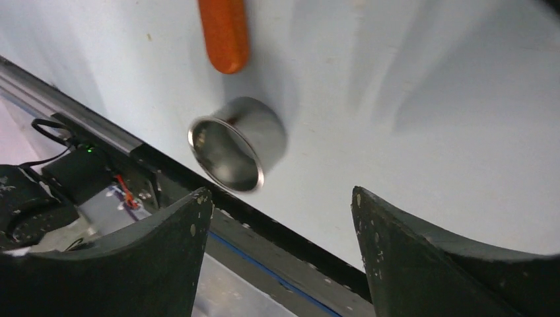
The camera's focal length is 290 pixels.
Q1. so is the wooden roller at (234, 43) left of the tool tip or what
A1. Yes

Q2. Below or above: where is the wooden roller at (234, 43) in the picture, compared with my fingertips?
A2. Above

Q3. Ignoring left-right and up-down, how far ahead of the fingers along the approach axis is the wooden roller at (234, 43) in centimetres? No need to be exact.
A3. 7

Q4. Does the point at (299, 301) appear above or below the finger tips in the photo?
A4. Below

